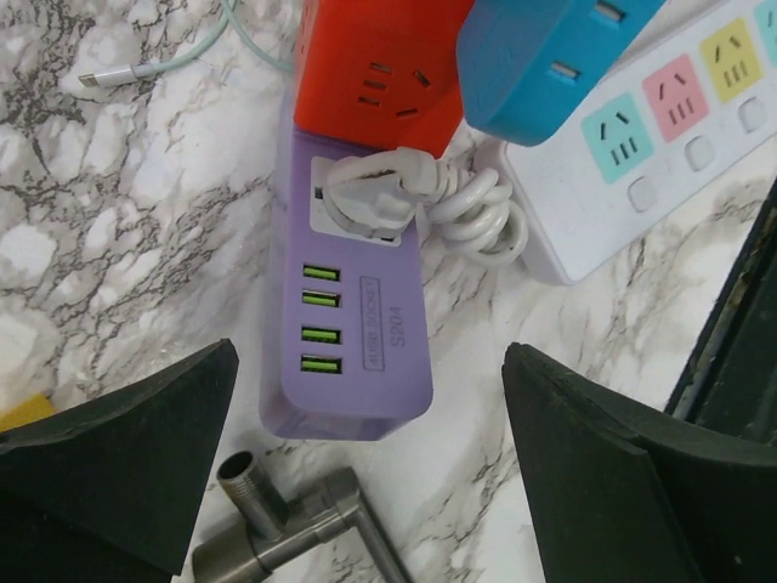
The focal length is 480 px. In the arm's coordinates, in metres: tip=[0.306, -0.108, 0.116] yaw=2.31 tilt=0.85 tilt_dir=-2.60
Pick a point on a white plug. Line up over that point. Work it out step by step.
White plug: at (370, 194)
Spot straight below the gripper: (371, 357)
Gap right in the picture ≈ 0.001 m
Gap up in the picture ≈ 0.052 m
Picture right, in the arm's axes = (cos(yaw), sin(yaw)) = (cos(2.31), sin(2.31)) = (-0.674, 0.739)
Picture up, in the arm's axes = (-sin(yaw), cos(yaw)) = (-0.739, -0.674)
Move = gap right · picture right + gap up · picture up = 0.001 · (-0.674, 0.739) + 0.052 · (-0.739, -0.674) = (-0.039, -0.034) m
New position = tip + move = (0.306, -0.108) + (-0.039, -0.034) = (0.267, -0.142) m
Length of the move = √((-0.039)² + (-0.034)²) = 0.052 m
Already lined up (within 0.02 m)? 0.052 ≥ 0.02, so no
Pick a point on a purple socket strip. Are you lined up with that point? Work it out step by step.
Purple socket strip: at (352, 352)
Spot straight below the gripper: (371, 357)
Gap right in the picture ≈ -0.007 m
Gap up in the picture ≈ 0.002 m
Picture right, in the arm's axes = (cos(yaw), sin(yaw)) = (cos(2.31), sin(2.31)) = (-0.674, 0.739)
Picture up, in the arm's axes = (-sin(yaw), cos(yaw)) = (-0.739, -0.674)
Move = gap right · picture right + gap up · picture up = -0.007 · (-0.674, 0.739) + 0.002 · (-0.739, -0.674) = (0.003, -0.007) m
New position = tip + move = (0.306, -0.108) + (0.003, -0.007) = (0.309, -0.115) m
Length of the move = √(0.003² + (-0.007)²) = 0.008 m
Lined up (within 0.02 m)? 0.008 < 0.02, so yes
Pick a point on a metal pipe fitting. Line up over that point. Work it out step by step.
Metal pipe fitting: at (279, 528)
Spot straight below the gripper: (371, 357)
Gap right in the picture ≈ -0.031 m
Gap up in the picture ≈ -0.095 m
Picture right, in the arm's axes = (cos(yaw), sin(yaw)) = (cos(2.31), sin(2.31)) = (-0.674, 0.739)
Picture up, in the arm's axes = (-sin(yaw), cos(yaw)) = (-0.739, -0.674)
Move = gap right · picture right + gap up · picture up = -0.031 · (-0.674, 0.739) + (-0.095) · (-0.739, -0.674) = (0.091, 0.041) m
New position = tip + move = (0.306, -0.108) + (0.091, 0.041) = (0.397, -0.067) m
Length of the move = √(0.091² + 0.041²) = 0.100 m
Already lined up (within 0.02 m)? 0.100 ≥ 0.02, so no
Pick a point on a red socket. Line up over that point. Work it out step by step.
Red socket: at (376, 61)
Spot straight below the gripper: (371, 357)
Gap right in the picture ≈ 0.001 m
Gap up in the picture ≈ 0.090 m
Picture right, in the arm's axes = (cos(yaw), sin(yaw)) = (cos(2.31), sin(2.31)) = (-0.674, 0.739)
Picture up, in the arm's axes = (-sin(yaw), cos(yaw)) = (-0.739, -0.674)
Move = gap right · picture right + gap up · picture up = 0.001 · (-0.674, 0.739) + 0.090 · (-0.739, -0.674) = (-0.067, -0.060) m
New position = tip + move = (0.306, -0.108) + (-0.067, -0.060) = (0.239, -0.168) m
Length of the move = √((-0.067)² + (-0.060)²) = 0.090 m
Already lined up (within 0.02 m)? 0.090 ≥ 0.02, so no
